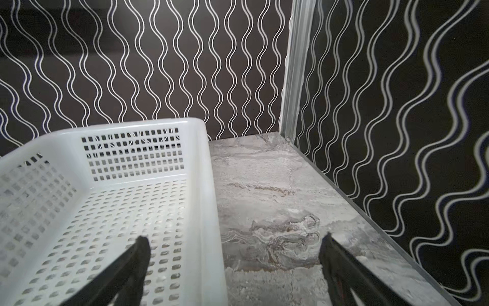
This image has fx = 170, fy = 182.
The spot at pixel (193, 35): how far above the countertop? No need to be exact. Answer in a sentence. Measured up from the countertop, the spot at pixel (193, 35) is at 0.24 m.
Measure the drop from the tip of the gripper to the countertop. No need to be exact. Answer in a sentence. The tool tip's height over the countertop is 0.13 m.
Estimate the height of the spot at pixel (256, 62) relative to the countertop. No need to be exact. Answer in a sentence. The spot at pixel (256, 62) is 0.18 m above the countertop.
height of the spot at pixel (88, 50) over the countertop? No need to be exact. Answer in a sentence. Measured up from the countertop, the spot at pixel (88, 50) is at 0.21 m.
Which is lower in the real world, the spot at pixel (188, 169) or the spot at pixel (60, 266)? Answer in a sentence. The one that's lower is the spot at pixel (60, 266).
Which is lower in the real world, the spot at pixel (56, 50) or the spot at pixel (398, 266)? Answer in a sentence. The one that's lower is the spot at pixel (398, 266).
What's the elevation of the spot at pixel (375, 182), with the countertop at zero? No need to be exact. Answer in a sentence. Measured up from the countertop, the spot at pixel (375, 182) is at 0.02 m.
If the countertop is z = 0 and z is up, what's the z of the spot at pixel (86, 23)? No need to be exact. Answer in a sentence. Measured up from the countertop, the spot at pixel (86, 23) is at 0.26 m.
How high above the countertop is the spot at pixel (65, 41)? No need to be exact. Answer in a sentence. Relative to the countertop, the height of the spot at pixel (65, 41) is 0.23 m.
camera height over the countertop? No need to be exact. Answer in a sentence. The camera is 0.22 m above the countertop.
